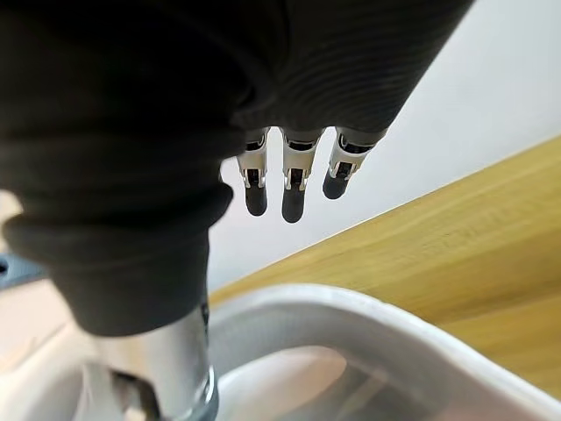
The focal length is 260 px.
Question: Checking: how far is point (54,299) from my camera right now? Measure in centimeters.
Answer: Approximately 21.4 cm.

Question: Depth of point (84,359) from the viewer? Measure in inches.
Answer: About 5.7 in.

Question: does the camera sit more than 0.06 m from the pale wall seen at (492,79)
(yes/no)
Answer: yes

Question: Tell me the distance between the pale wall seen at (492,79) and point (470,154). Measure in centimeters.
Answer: The distance is about 4.1 cm.

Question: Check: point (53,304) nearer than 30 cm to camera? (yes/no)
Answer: yes

